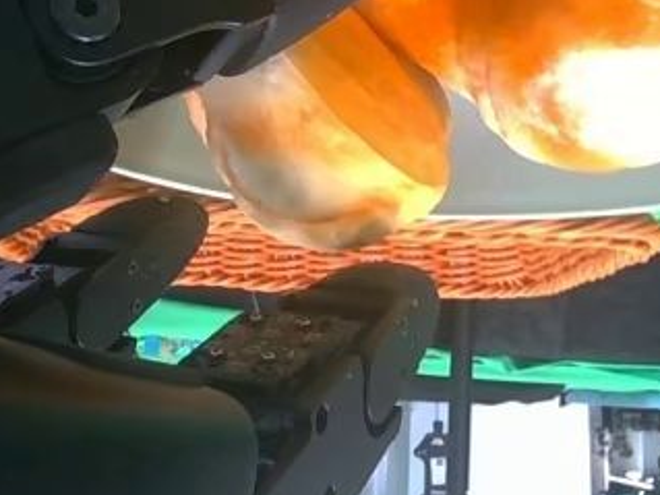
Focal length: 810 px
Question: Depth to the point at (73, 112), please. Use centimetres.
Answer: roughly 7.6 cm

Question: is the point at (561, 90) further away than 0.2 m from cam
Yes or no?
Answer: no

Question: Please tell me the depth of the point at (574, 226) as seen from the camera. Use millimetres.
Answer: roughly 287 mm

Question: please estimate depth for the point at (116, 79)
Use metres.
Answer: roughly 0.079 m

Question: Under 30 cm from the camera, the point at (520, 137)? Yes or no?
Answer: yes

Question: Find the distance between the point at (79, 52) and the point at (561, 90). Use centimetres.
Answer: roughly 7.3 cm

